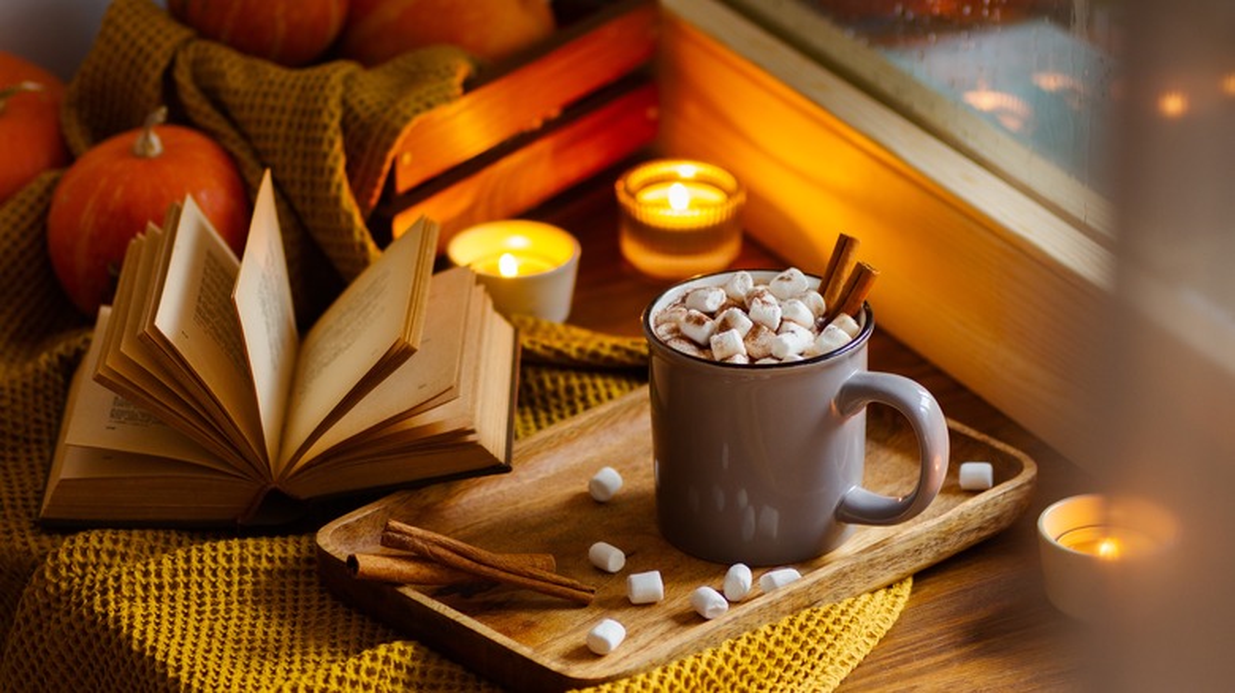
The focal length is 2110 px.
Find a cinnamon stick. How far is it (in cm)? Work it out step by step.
Pixel: (483, 562)
Endpoints: (382, 532), (592, 597)
Span in pixels = sqrt((592 - 382)^2 + (597 - 532)^2) = 220 px
True span: about 8.9 cm
Depth = focal length * true span / span in pixels = 2110 * 8.9 / 220 = 85.4 cm
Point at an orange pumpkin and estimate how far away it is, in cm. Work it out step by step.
Pixel: (136, 201)
Endpoints: (49, 253), (225, 151)
Span in pixels = sqrt((225 - 49)^2 + (253 - 151)^2) = 203 px
True span: about 10.4 cm
Depth = focal length * true span / span in pixels = 2110 * 10.4 / 203 = 108.1 cm
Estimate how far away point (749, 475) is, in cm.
84.5
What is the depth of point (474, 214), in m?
1.14
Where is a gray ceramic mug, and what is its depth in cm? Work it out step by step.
Pixel: (776, 448)
Endpoints: (653, 439), (947, 458)
Span in pixels = sqrt((947 - 653)^2 + (458 - 439)^2) = 295 px
True span: about 11.8 cm
Depth = focal length * true span / span in pixels = 2110 * 11.8 / 295 = 84.4 cm
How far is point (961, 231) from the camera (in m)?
1.01
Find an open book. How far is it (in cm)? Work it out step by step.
Pixel: (277, 391)
Endpoints: (68, 410), (515, 348)
Span in pixels = sqrt((515 - 68)^2 + (410 - 348)^2) = 451 px
True span: about 19.6 cm
Depth = focal length * true span / span in pixels = 2110 * 19.6 / 451 = 91.7 cm
